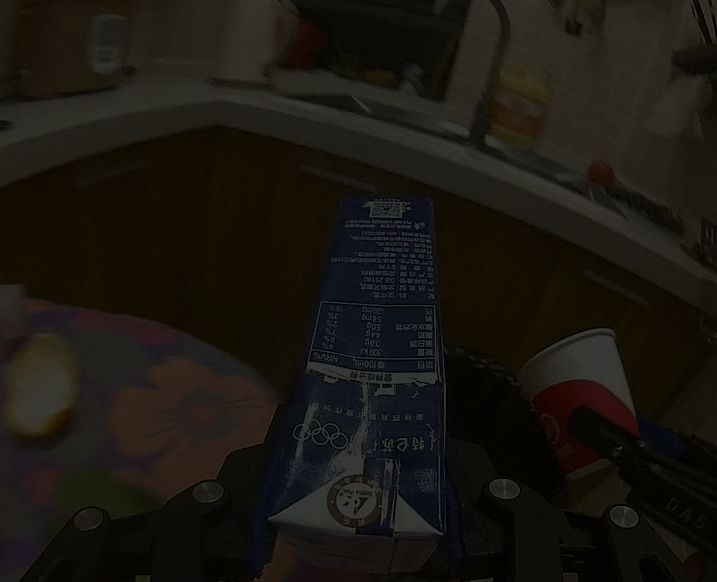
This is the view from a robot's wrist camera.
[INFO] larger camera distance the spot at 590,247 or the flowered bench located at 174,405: The spot at 590,247
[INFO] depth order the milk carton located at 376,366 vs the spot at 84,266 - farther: The spot at 84,266
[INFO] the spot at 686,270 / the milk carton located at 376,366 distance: 66 centimetres
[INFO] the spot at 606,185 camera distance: 83 centimetres
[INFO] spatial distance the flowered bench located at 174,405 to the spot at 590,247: 59 centimetres
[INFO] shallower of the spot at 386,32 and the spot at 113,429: The spot at 113,429
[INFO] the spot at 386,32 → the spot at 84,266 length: 105 centimetres
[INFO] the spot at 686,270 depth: 50 centimetres
